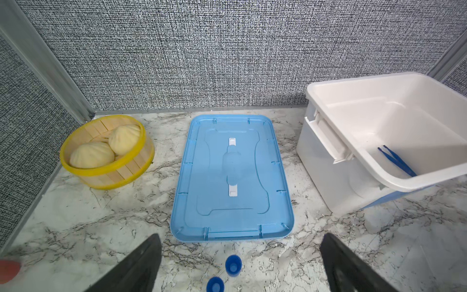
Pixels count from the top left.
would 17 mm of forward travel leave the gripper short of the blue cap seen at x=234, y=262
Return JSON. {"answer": true}
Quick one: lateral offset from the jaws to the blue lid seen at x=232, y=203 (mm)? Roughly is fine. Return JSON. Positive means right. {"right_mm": -14}
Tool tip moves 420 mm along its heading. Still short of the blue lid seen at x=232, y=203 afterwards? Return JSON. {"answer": false}
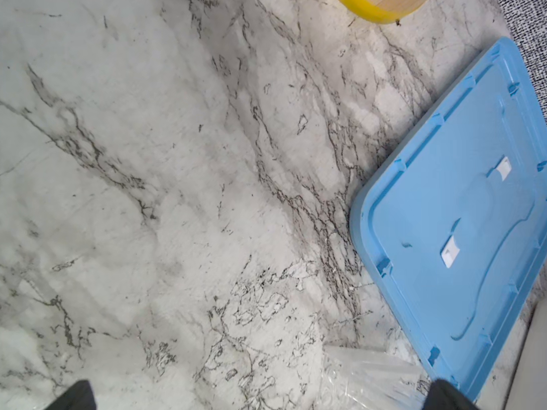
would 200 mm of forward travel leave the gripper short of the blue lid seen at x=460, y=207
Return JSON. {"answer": true}
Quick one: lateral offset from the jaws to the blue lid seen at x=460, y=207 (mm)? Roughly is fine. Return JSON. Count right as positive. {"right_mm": 215}
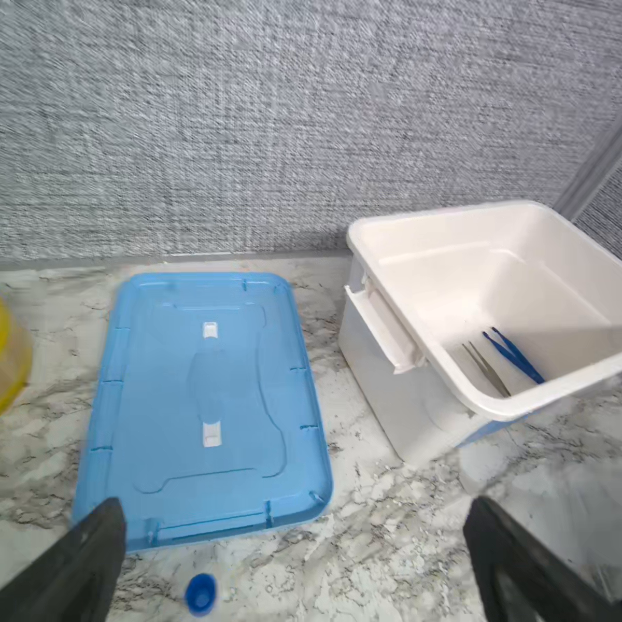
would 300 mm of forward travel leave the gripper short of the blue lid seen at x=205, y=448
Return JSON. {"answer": false}
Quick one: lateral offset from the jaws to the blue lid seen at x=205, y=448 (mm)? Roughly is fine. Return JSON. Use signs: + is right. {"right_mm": -92}
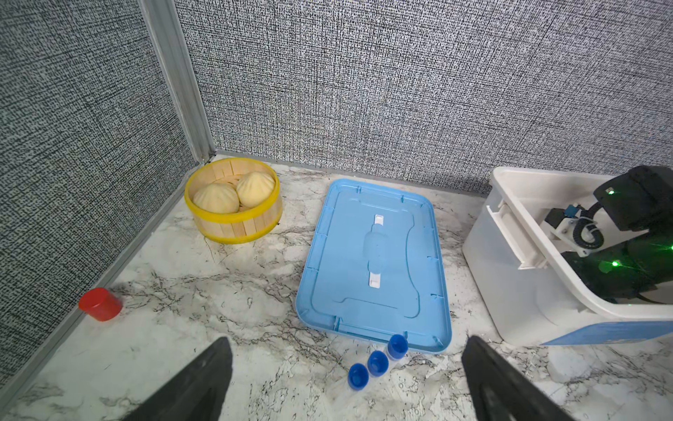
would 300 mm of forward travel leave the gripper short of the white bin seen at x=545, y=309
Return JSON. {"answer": false}
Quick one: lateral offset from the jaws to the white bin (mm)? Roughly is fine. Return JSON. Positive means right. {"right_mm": 252}
